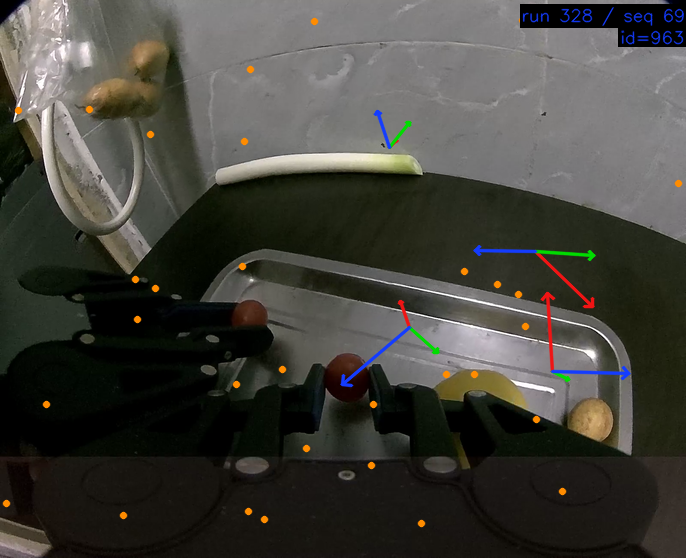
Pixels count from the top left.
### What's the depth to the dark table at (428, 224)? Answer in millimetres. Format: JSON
{"estimate_mm": 250}

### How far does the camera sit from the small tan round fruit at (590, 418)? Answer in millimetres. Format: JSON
{"estimate_mm": 120}

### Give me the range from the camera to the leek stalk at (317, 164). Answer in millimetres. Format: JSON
{"estimate_mm": 315}

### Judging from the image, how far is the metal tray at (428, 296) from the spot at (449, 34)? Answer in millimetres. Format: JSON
{"estimate_mm": 208}

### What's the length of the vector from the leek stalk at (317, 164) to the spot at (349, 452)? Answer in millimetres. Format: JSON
{"estimate_mm": 274}

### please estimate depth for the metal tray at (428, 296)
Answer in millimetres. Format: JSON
{"estimate_mm": 191}

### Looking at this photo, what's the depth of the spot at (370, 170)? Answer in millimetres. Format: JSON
{"estimate_mm": 303}

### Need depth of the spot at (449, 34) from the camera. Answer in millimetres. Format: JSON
{"estimate_mm": 180}

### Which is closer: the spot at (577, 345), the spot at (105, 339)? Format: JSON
{"estimate": "spot at (105, 339)"}

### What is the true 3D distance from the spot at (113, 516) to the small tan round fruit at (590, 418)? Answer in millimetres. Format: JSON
{"estimate_mm": 186}

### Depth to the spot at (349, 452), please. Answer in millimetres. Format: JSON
{"estimate_mm": 157}

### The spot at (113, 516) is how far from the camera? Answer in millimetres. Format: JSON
{"estimate_mm": 33}

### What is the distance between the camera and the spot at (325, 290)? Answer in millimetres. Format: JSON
{"estimate_mm": 221}

